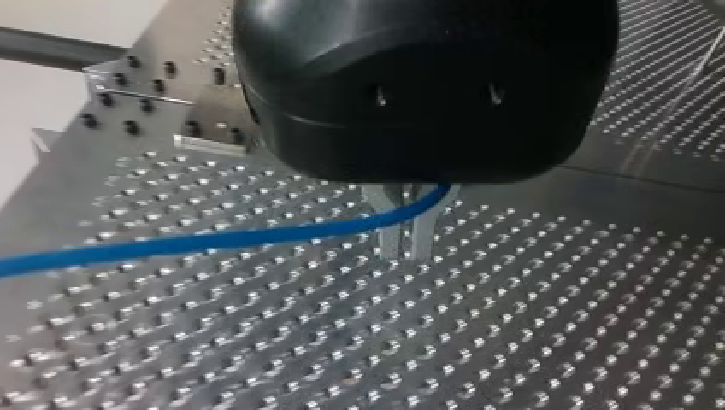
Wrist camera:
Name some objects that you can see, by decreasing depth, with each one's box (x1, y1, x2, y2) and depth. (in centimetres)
1. black bolt: [212, 67, 226, 85]; 43.4 cm
2. metal bracket: [174, 85, 262, 157]; 39.1 cm
3. black bolt: [185, 120, 202, 137]; 37.6 cm
4. black bolt: [123, 120, 140, 135]; 37.2 cm
5. black bolt: [80, 114, 99, 128]; 36.8 cm

